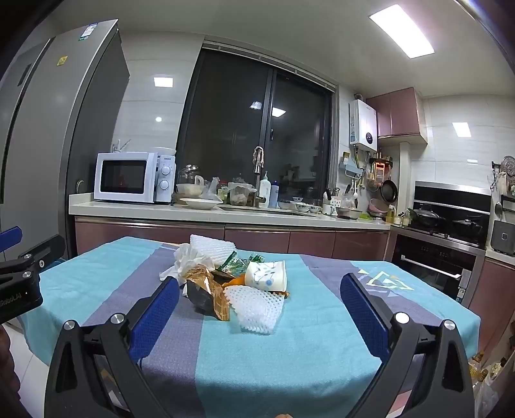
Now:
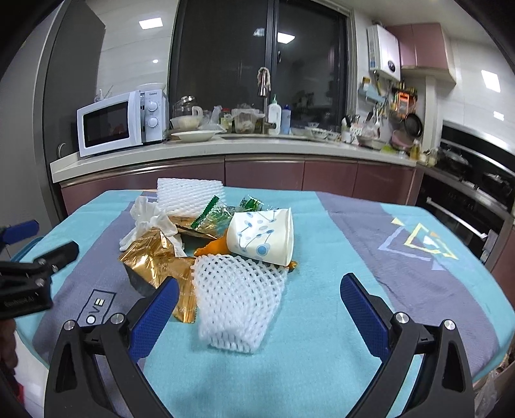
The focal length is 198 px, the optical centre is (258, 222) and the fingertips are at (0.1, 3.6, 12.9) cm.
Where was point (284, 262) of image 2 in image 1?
[283, 289]
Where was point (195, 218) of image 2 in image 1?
[221, 264]
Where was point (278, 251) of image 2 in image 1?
[279, 283]
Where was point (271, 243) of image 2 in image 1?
[274, 279]
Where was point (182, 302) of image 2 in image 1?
[220, 310]
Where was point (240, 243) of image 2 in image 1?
[254, 279]
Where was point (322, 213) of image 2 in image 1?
[304, 268]
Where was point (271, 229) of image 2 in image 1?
[273, 271]
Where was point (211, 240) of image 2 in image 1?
[232, 278]
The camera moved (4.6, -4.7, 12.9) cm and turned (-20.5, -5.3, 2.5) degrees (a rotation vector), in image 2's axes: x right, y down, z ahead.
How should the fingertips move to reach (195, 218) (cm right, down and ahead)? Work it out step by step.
In image 1: (221, 264)
Lens distortion: small
Without the rotation = (221, 264) rotated by (20.5, 5.3, -2.5) degrees = (240, 193)
Parallax in x = 240 − 195 = 45 px
Pixels from centre = 240 − 258 = -18 px
Depth = (focal length × move right − pixels from centre × move ahead) / parallax = (198 × 4.6 − (-18) × 12.9) / 45 = (910.8 − (-232.2)) / 45 = 1143 / 45 = 25.4 cm
Right of the camera ≈ -8.3 cm
Down from the camera ≈ -0.5 cm
Offset = (right, down, depth) − fingertips = (-8.3, -0.5, 25.4) − (0.1, 3.6, 12.9) = (-8.4, -4.1, 12.5) cm
Is that point where the fingertips would close? no
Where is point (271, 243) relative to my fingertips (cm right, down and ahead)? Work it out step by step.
In image 1: (274, 279)
Lens distortion: small
Without the rotation = (274, 279) rotated by (20.5, 5.3, -2.5) degrees = (293, 206)
Parallax in y = 206 − 243 = -37 px
Pixels from centre = 206 − 222 = -16 px
Depth = (focal length × move down − pixels from centre × move ahead) / parallax = (198 × (-4.7) − (-16) × 12.9) / (-37) = (-930.6 − (-206.4)) / (-37) = -724.2 / (-37) = 19.6 cm
Right of the camera = (x − centre x) × depth / focal length = (271 − 258) × 19.6 / 198 = 1.3 cm
Down from the camera = (y − centre y) × depth / focal length = (243 − 222) × 19.6 / 198 = 2.1 cm
Offset = (right, down, depth) − fingertips = (1.3, 2.1, 19.6) − (0.1, 3.6, 12.9) = (1.2, -1.5, 6.7) cm
Is that point where the fingertips would close? no
